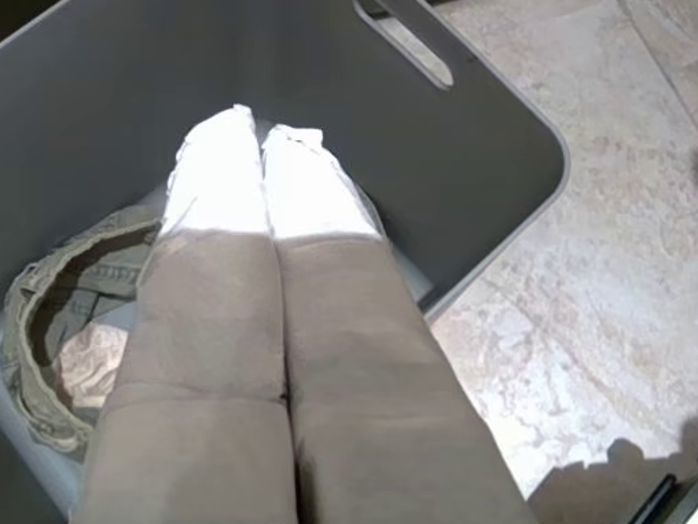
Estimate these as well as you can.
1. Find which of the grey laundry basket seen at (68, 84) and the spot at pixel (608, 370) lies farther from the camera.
the spot at pixel (608, 370)
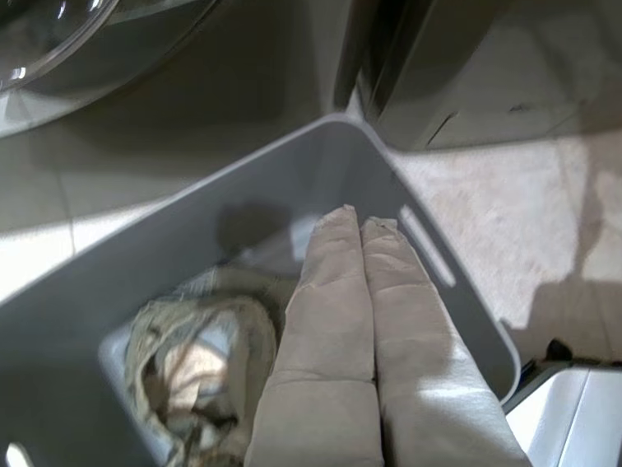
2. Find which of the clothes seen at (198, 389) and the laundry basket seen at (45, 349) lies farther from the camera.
the clothes
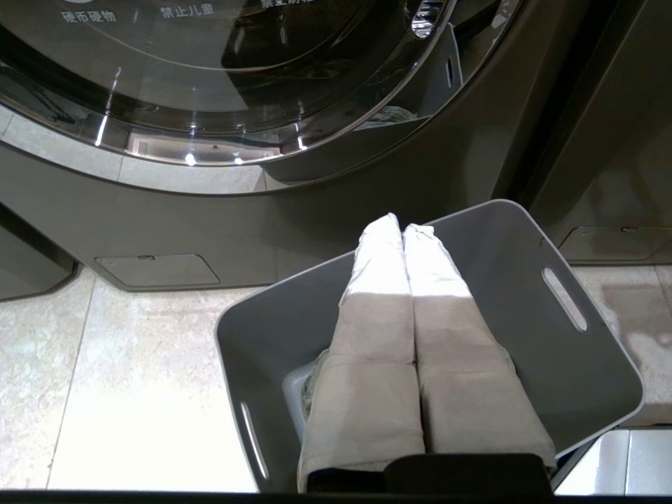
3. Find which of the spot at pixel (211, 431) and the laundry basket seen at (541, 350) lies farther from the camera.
the spot at pixel (211, 431)
